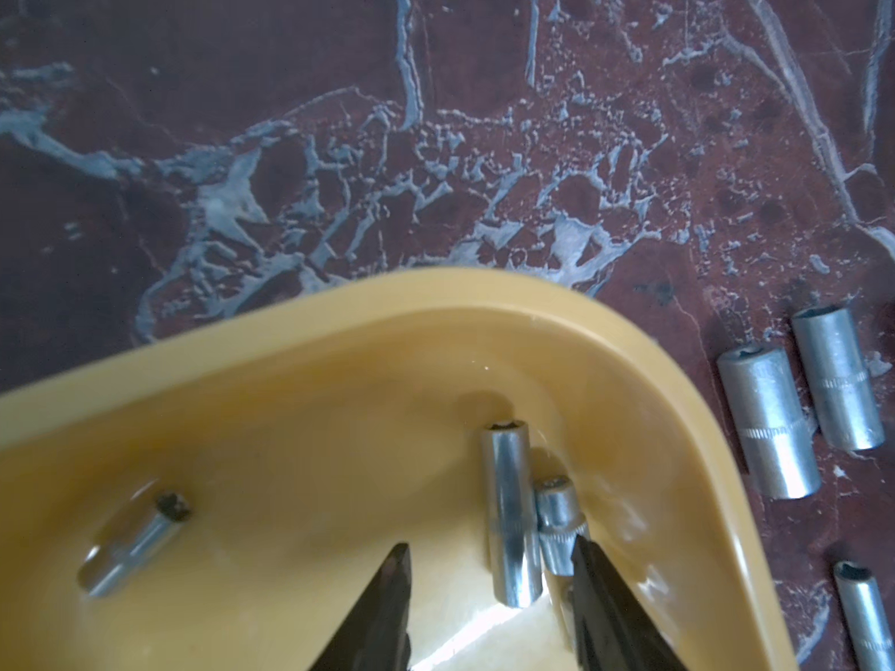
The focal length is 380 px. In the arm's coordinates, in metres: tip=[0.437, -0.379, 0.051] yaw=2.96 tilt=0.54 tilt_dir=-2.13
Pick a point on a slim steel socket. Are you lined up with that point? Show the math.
Slim steel socket: pixel (506, 504)
Where the gripper would land: (481, 524)
Offset right in the picture ≈ 0.007 m
Offset up in the picture ≈ 0.007 m
Picture right, in the arm's axes = (cos(yaw), sin(yaw)) = (cos(2.96), sin(2.96)) = (-0.984, 0.181)
Picture up, in the arm's axes = (-sin(yaw), cos(yaw)) = (-0.181, -0.984)
Move = offset right × picture right + offset up × picture up = 0.007 × (-0.984, 0.181) + 0.007 × (-0.181, -0.984) = (-0.008, -0.006) m
Target = tip + move = (0.437, -0.379) + (-0.008, -0.006) = (0.429, -0.385) m
Distance to move = √((-0.008)² + (-0.006)²) = 0.010 m
Lined up (within 0.02 m)? 0.010 < 0.02, so yes
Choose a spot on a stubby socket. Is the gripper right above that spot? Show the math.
Stubby socket: pixel (559, 511)
Where the gripper would land: (481, 524)
Offset right in the picture ≈ 0.023 m
Offset up in the picture ≈ 0.004 m
Picture right, in the arm's axes = (cos(yaw), sin(yaw)) = (cos(2.96), sin(2.96)) = (-0.984, 0.181)
Picture up, in the arm's axes = (-sin(yaw), cos(yaw)) = (-0.181, -0.984)
Move = offset right × picture right + offset up × picture up = 0.023 × (-0.984, 0.181) + 0.004 × (-0.181, -0.984) = (-0.023, 0.000) m
Target = tip + move = (0.437, -0.379) + (-0.023, 0.000) = (0.414, -0.379) m
Distance to move = √((-0.023)² + 0.000²) = 0.023 m
Lined up (within 0.02 m)? 0.023 ≥ 0.02, so no
